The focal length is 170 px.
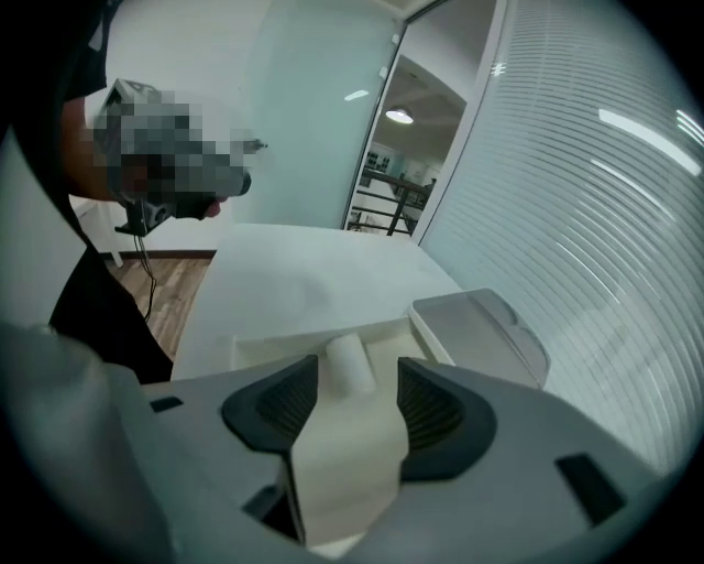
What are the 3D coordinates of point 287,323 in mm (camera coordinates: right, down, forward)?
(-96, 64, 220)

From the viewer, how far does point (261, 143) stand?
83.4 centimetres

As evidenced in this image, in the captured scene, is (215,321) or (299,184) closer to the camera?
(215,321)

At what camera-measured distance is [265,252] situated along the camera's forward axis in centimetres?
33.0

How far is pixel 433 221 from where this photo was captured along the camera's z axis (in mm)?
536

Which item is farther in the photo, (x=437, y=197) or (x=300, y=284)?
(x=437, y=197)

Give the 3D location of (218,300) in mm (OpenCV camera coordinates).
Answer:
(-209, 34, 210)

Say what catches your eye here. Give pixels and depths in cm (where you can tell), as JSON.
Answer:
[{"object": "lid", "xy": [484, 332], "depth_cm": 18.0}, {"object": "box", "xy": [276, 345]}]

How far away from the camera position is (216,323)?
182 mm

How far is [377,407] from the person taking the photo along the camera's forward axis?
0.151 m

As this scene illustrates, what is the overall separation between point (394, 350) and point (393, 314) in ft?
0.280

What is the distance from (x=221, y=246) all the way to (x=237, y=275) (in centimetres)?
12.0

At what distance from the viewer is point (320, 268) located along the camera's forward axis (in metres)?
0.339

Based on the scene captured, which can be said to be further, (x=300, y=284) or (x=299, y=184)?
(x=299, y=184)

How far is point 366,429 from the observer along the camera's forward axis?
131 mm

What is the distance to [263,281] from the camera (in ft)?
0.876

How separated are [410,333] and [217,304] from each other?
293 mm

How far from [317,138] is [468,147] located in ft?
3.274
